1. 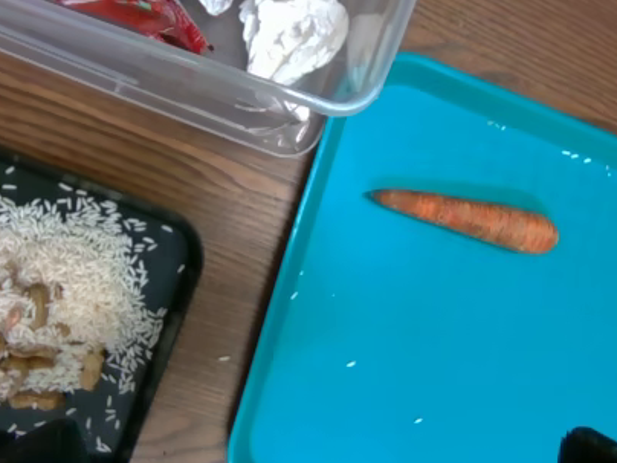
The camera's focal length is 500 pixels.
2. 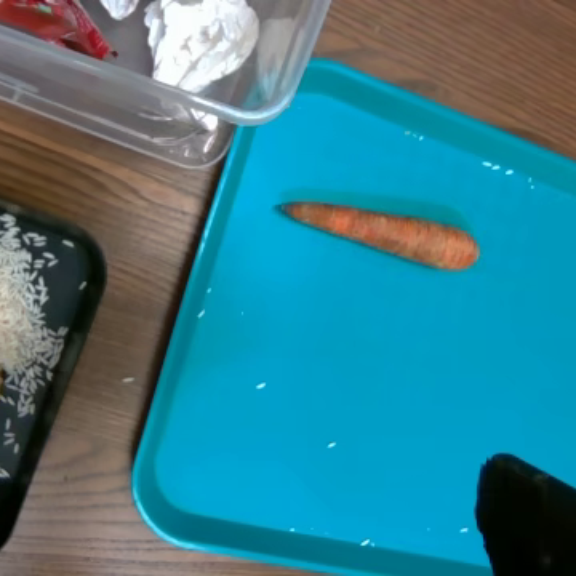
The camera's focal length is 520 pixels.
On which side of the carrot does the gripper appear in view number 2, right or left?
Left.
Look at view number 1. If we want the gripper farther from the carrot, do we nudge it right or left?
Left.
